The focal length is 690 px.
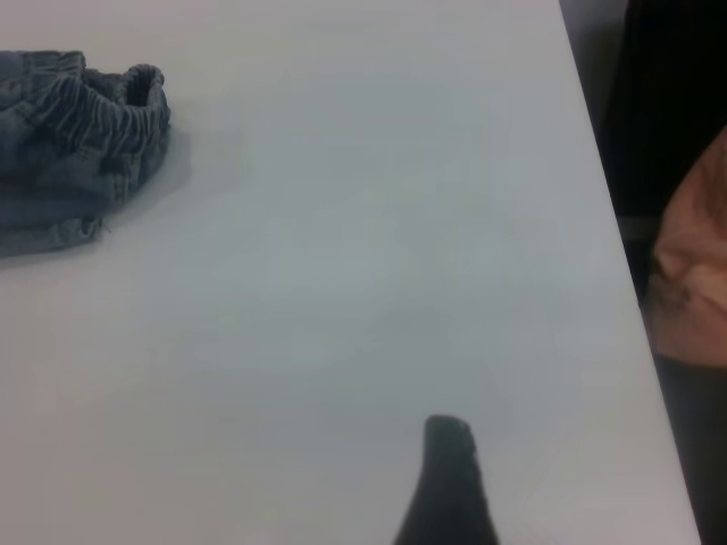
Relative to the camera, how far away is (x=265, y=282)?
0.479 meters

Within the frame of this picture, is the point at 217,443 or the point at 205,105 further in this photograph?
the point at 205,105

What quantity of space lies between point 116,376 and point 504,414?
9.65 inches

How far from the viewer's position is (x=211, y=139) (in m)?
0.555

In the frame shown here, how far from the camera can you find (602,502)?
39.5 cm

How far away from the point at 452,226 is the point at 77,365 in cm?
27.2

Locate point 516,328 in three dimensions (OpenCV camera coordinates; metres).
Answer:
(0.105, 0.033, 0.456)

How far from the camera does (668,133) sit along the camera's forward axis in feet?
3.359

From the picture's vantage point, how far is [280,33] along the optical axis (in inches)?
24.69

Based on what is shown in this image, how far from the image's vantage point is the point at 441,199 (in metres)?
0.517

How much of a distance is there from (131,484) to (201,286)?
13.7 cm

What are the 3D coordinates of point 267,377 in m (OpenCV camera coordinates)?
(-0.057, 0.063, 0.440)

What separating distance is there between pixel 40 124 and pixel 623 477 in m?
0.426

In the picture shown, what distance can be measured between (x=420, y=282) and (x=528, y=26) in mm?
292

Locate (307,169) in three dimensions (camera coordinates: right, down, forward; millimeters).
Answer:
(-39, -85, 535)

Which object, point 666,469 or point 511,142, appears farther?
point 511,142

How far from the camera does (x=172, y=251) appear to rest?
19.47 inches

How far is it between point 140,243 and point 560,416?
1.015 ft

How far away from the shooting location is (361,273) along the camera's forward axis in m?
0.482

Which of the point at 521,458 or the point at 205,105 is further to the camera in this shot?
the point at 205,105

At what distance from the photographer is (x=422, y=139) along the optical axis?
0.552 m
